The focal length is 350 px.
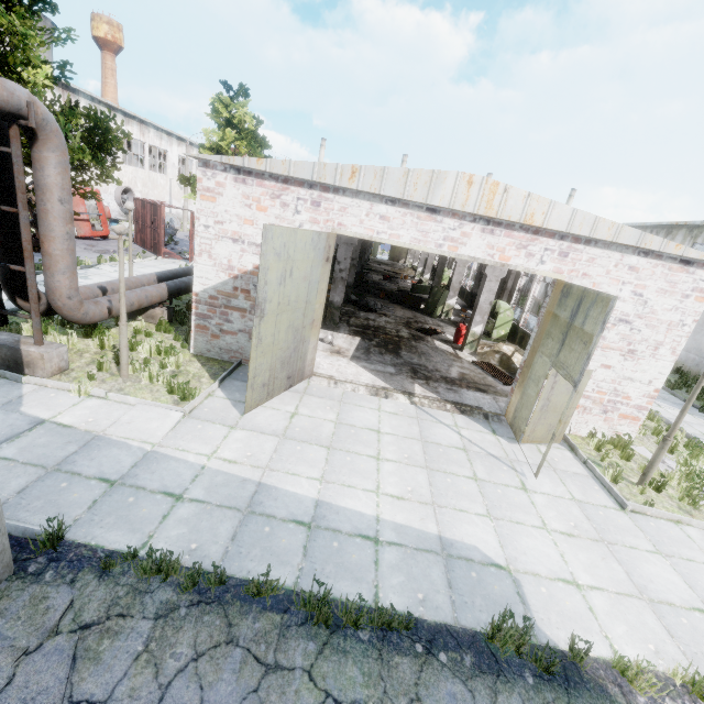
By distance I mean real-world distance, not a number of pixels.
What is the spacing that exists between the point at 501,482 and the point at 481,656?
3.58 m

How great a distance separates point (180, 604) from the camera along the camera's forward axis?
3904mm

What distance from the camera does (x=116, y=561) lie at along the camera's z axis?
13.8 ft

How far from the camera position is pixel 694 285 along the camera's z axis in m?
8.34

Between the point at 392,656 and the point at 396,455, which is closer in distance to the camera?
the point at 392,656

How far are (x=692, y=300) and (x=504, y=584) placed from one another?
8311 mm

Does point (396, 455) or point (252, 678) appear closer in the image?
point (252, 678)

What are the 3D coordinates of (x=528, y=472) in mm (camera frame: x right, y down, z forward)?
(3834, 2616, 7645)

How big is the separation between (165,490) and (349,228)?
664cm

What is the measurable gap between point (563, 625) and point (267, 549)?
3958mm

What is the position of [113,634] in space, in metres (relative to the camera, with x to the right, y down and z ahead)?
(-2.39, 2.83, 3.54)

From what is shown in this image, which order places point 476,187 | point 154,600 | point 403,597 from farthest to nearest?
point 476,187 → point 403,597 → point 154,600

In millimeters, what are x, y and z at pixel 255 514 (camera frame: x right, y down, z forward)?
(-1431, 2413, 5234)

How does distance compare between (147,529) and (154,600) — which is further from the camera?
(147,529)

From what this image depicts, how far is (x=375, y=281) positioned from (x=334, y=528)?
26.7 metres

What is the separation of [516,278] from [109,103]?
120 ft

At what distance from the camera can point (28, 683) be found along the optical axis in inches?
121

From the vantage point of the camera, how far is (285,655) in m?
3.65

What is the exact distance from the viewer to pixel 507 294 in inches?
782

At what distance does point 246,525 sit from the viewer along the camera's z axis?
16.5 ft

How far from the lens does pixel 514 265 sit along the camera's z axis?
27.9ft

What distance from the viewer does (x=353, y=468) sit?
6.66 meters

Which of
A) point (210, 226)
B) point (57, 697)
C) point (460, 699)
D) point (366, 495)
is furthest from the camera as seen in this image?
point (210, 226)
